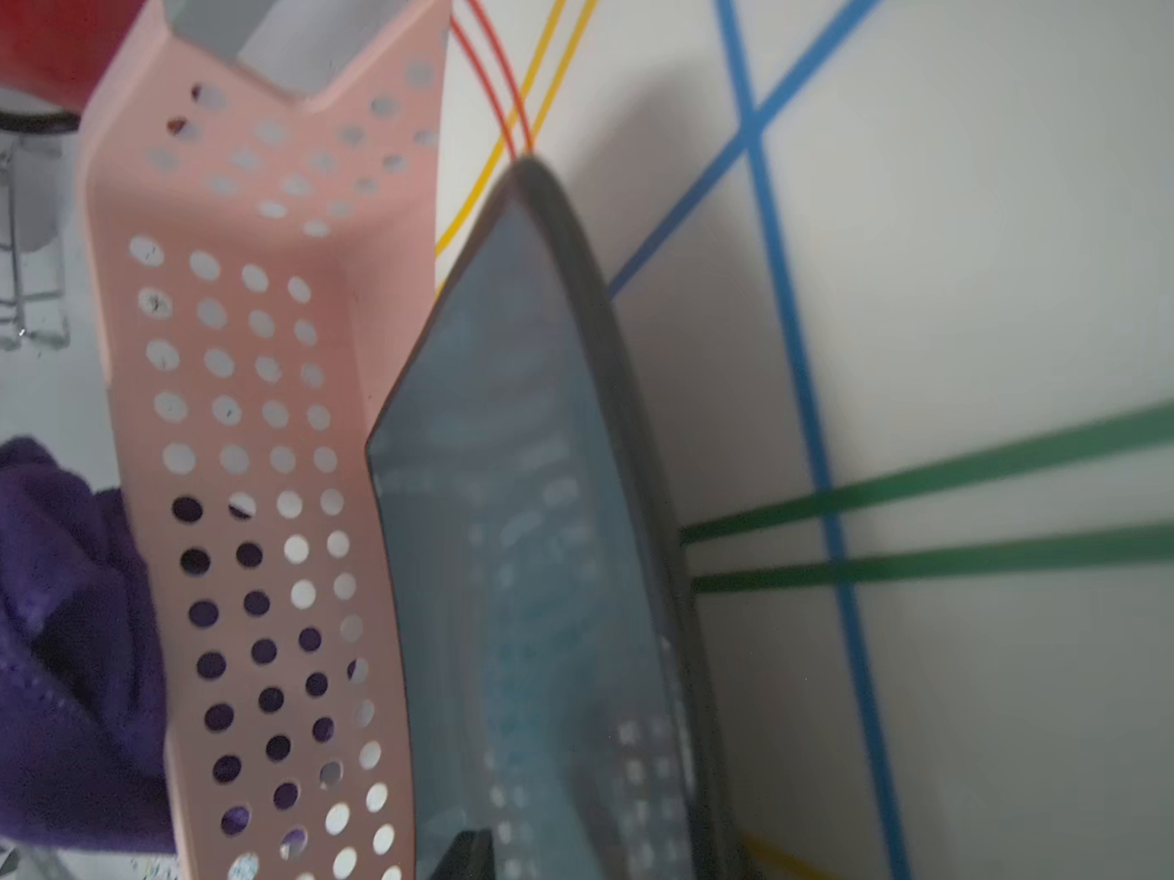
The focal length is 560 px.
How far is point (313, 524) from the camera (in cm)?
19.2
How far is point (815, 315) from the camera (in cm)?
7.6
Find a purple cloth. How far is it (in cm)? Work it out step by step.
Position in the image: (5, 653)
Endpoints: (3, 443), (32, 846)
Span in pixels = √((32 - 3)² + (846 - 443)²) = 404 px
Actual span ≈ 9.6 cm
Depth = focal length × actual span / span in pixels = 560 × 9.6 / 404 = 13.3 cm
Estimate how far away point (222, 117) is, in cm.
14.4
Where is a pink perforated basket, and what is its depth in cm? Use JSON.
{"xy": [248, 437], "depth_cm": 18.0}
